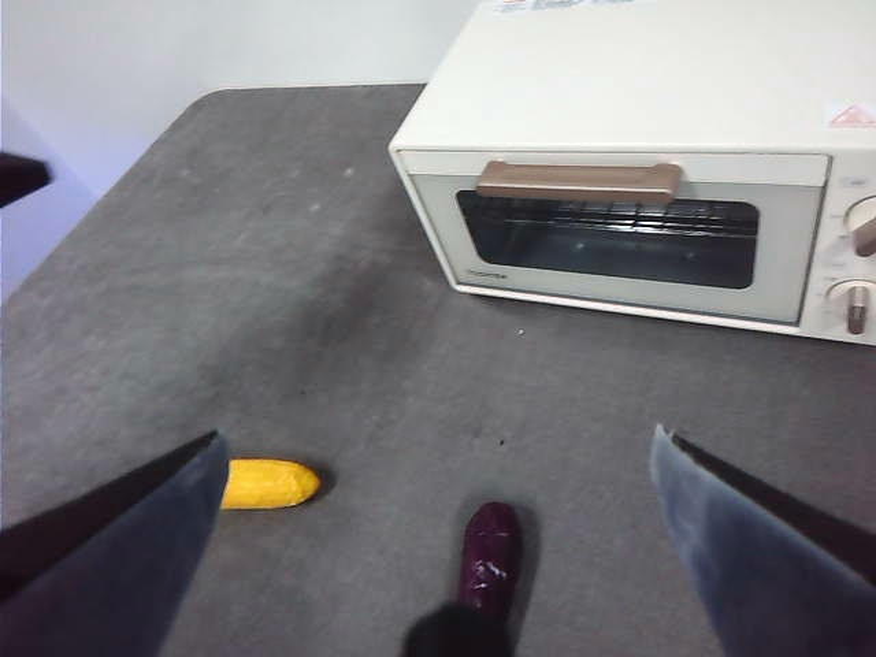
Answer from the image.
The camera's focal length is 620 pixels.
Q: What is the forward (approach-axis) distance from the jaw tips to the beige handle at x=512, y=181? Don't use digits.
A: thirty-one centimetres
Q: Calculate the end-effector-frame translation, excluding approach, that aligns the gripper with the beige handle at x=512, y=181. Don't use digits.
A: right four centimetres, up one centimetre
